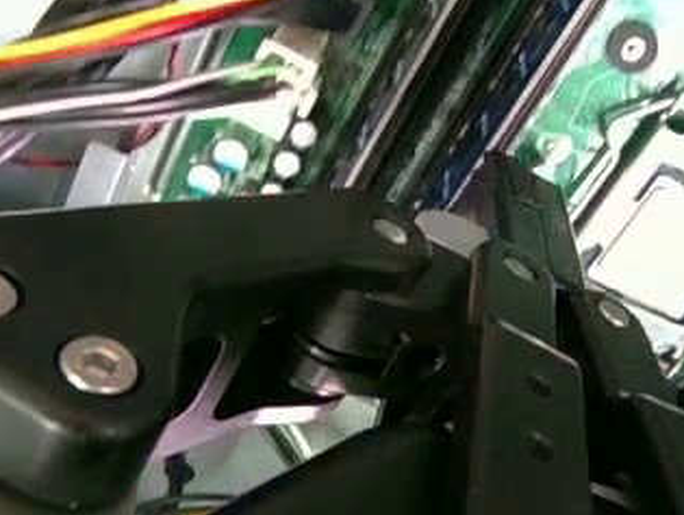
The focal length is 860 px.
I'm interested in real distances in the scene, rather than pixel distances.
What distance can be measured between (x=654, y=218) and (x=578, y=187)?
0.066 ft

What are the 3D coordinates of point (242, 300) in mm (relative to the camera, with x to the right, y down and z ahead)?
(-11, 5, 100)

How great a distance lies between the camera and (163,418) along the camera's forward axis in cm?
7.7

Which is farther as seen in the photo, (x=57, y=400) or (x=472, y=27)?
(x=472, y=27)

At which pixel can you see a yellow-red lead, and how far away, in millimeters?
[192, 14], 147 millimeters

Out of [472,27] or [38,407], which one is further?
[472,27]

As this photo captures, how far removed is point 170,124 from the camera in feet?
0.726

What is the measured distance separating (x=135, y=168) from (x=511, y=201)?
0.114 meters

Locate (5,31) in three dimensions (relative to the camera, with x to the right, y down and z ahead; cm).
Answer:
(-8.3, -5.6, 22.4)

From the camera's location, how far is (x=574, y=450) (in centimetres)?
8.5

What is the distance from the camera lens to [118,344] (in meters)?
0.080

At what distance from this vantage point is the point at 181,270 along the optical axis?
94 mm

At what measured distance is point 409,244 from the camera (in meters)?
0.121

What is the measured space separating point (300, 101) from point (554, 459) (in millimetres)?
119

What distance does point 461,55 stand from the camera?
19.2 cm

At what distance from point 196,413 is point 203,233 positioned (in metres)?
0.021

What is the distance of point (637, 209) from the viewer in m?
0.205

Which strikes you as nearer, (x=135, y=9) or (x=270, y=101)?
(x=135, y=9)
